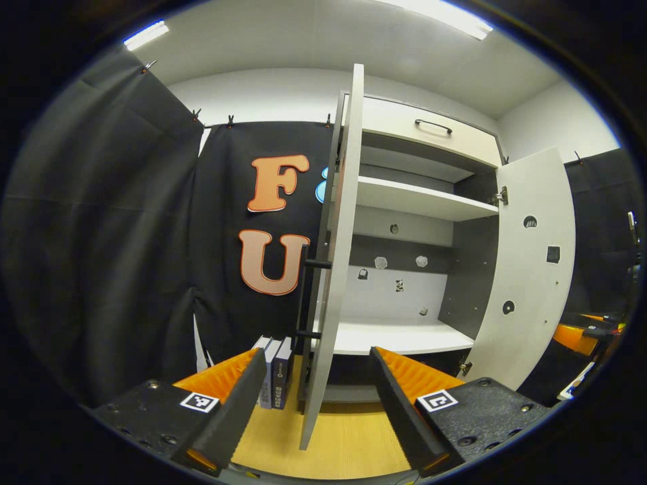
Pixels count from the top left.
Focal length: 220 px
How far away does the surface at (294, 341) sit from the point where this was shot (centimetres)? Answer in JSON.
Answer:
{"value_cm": 61.3}
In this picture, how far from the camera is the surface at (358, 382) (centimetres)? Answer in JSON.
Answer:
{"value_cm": 57.0}
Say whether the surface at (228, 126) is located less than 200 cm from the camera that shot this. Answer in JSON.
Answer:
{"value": true}
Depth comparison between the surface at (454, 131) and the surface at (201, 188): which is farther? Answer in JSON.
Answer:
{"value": "surface at (201, 188)"}
